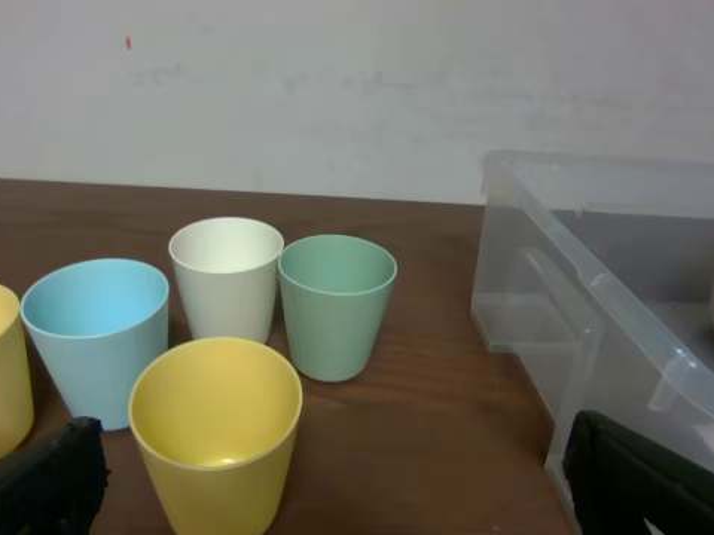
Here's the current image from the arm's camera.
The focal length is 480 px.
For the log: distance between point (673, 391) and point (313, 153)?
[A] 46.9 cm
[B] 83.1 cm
A
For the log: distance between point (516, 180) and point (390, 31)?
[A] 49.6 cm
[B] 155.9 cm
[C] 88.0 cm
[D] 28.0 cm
D
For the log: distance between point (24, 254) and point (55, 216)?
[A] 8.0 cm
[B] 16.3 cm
A
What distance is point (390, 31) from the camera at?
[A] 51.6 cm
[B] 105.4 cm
A
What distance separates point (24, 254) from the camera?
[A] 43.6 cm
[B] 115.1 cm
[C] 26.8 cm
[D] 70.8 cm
A
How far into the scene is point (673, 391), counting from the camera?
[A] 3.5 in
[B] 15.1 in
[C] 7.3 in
C
